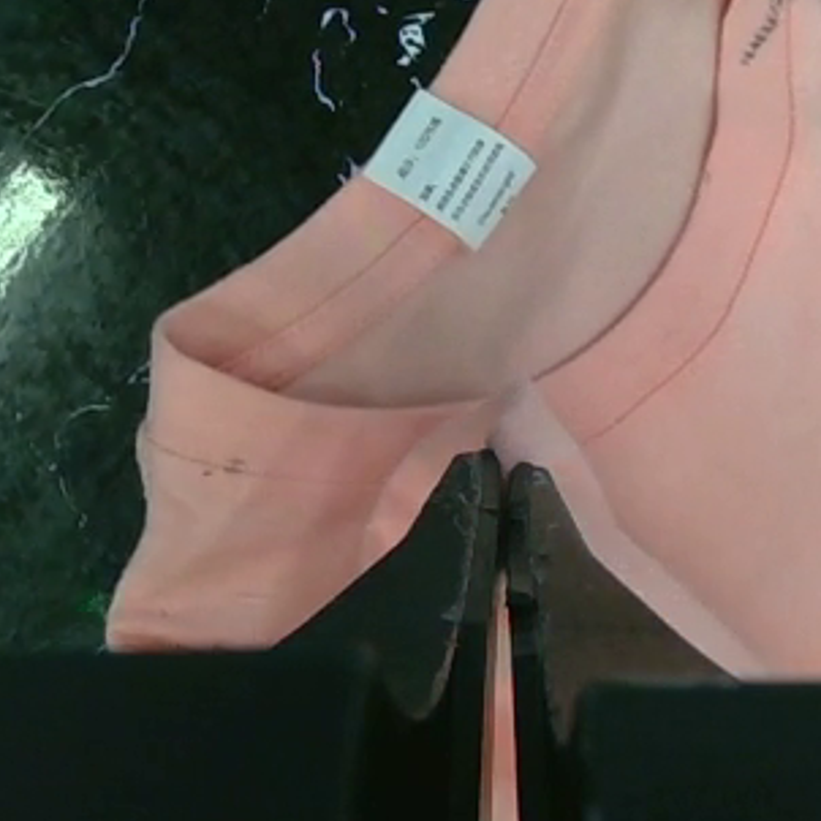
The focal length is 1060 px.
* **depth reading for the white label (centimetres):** 24.0
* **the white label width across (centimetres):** 3.1
